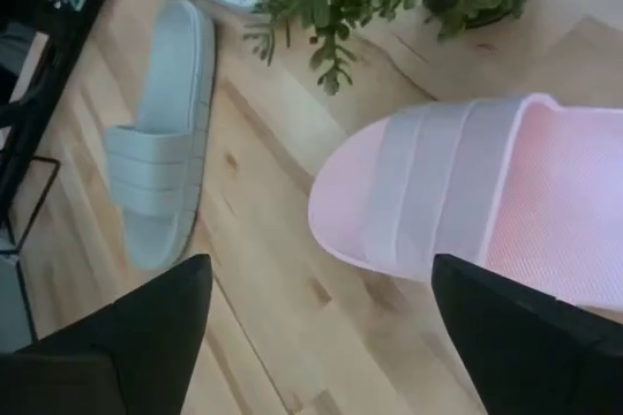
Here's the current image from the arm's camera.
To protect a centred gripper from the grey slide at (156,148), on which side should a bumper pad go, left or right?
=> Left.
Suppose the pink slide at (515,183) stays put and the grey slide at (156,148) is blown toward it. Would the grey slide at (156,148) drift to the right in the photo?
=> Yes.
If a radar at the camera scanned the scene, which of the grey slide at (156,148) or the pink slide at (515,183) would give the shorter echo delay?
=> The pink slide.
